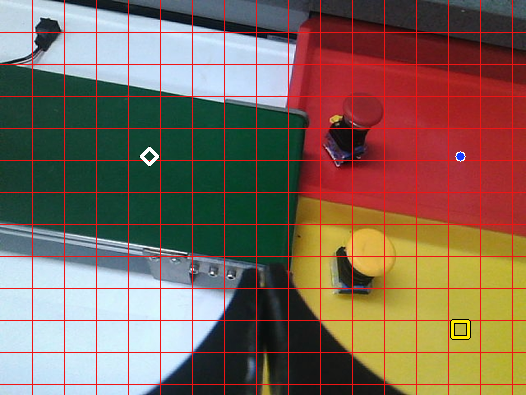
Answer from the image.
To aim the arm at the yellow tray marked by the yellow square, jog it 6.7 inches to the right and 6.7 inches down.
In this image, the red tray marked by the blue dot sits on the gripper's right.
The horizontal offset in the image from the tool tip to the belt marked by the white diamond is 3.9 inches to the left.
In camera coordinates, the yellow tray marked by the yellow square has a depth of 14.1 inches.
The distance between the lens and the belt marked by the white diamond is 13.4 inches.
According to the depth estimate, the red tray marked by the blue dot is 17.8 inches from the camera.
